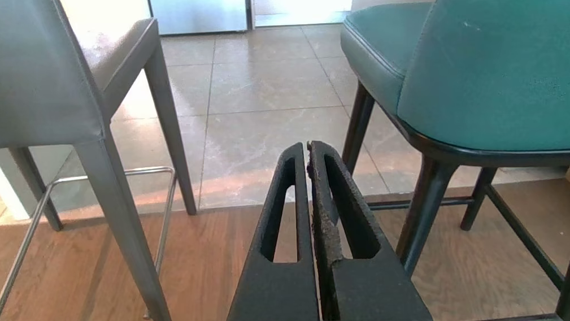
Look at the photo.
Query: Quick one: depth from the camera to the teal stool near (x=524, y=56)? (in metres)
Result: around 0.339 meters
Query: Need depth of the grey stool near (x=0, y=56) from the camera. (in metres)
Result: around 0.385 meters
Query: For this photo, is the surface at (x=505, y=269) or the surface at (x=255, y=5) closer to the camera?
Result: the surface at (x=505, y=269)
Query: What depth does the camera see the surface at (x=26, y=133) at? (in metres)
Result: around 0.441 meters
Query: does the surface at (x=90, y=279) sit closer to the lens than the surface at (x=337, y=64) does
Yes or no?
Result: yes
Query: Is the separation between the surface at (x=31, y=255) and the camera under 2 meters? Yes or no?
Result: yes
